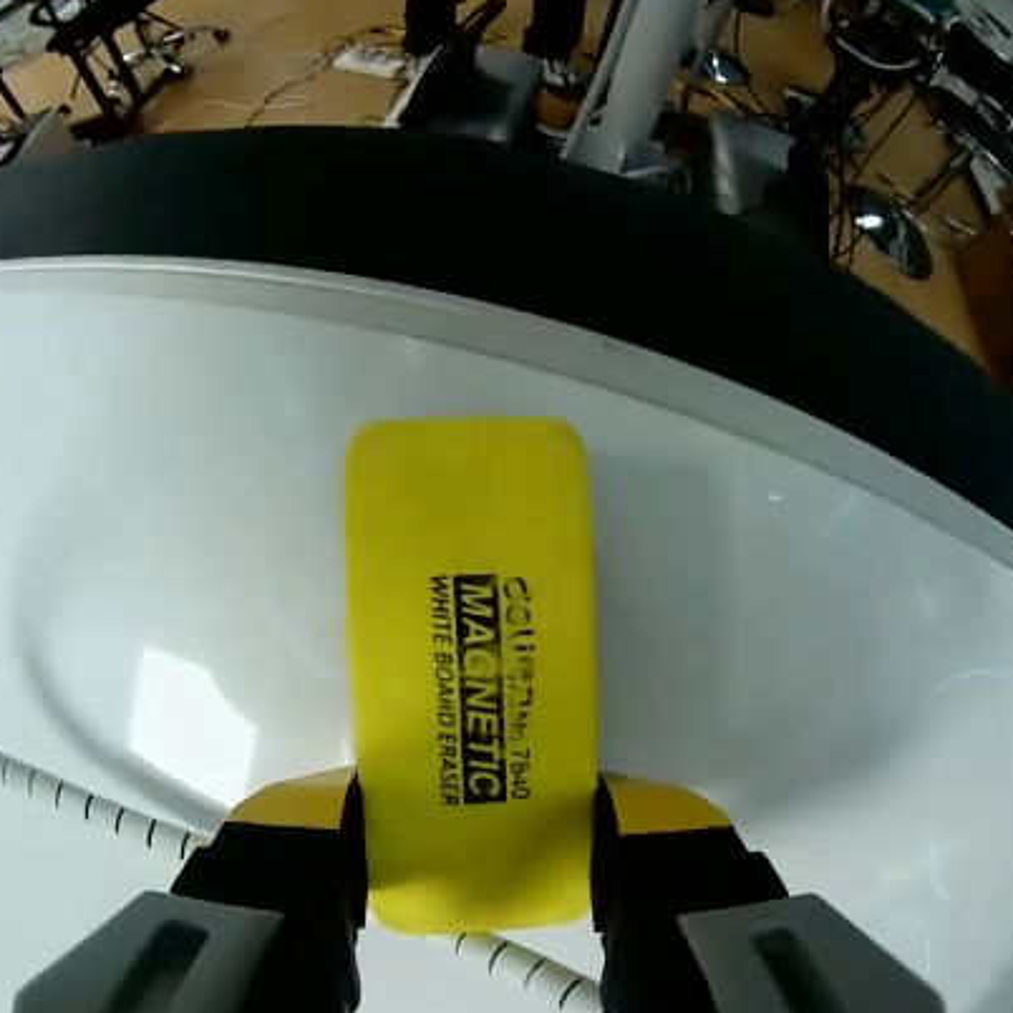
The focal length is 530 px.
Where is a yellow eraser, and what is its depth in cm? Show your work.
Location: (469, 510)
Edges: (353, 679), (592, 668)
Apparent size = sqrt((592 - 353)**2 + (679 - 668)**2) = 239 px
Actual size ~ 4.3 cm
Depth = focal length * actual size / apparent size = 530 * 4.3 / 239 = 9.5 cm
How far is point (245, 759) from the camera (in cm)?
12.2
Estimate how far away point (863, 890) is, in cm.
12.0
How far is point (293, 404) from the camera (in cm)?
13.4
